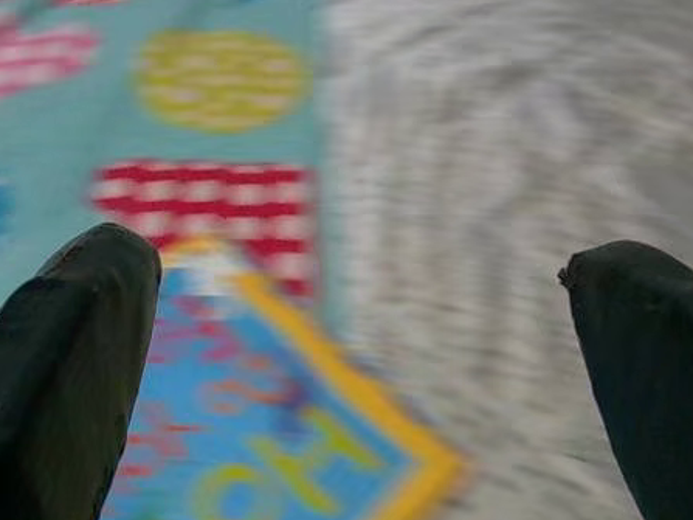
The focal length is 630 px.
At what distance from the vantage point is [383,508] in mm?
262

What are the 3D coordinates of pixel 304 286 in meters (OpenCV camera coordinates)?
(-0.023, 0.014, 0.347)

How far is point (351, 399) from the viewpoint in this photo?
0.29 meters

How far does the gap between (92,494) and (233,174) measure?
0.34 meters

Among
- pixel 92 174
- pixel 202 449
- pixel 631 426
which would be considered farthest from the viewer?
pixel 92 174

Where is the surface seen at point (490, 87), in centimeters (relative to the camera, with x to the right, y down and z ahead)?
(11.5, -13.8, 50.8)

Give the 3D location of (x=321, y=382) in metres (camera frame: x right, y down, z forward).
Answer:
(-0.012, 0.057, 0.298)

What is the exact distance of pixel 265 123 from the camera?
44.1cm

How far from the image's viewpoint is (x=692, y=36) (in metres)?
0.60

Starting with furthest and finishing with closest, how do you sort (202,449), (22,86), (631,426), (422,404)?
(22,86), (422,404), (202,449), (631,426)

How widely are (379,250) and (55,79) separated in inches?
10.92

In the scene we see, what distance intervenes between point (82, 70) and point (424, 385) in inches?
13.63

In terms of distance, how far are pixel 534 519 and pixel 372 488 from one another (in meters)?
0.07

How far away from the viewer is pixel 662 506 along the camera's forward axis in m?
0.08

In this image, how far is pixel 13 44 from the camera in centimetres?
48.1

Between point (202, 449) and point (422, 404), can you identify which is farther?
point (422, 404)

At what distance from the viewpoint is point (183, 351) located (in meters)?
0.30

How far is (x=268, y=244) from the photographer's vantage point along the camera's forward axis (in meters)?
0.36

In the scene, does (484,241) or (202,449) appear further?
(484,241)

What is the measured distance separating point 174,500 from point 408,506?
0.309ft

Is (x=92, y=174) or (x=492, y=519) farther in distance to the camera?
(x=92, y=174)

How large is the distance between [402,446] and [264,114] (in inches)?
10.35

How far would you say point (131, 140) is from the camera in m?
0.41
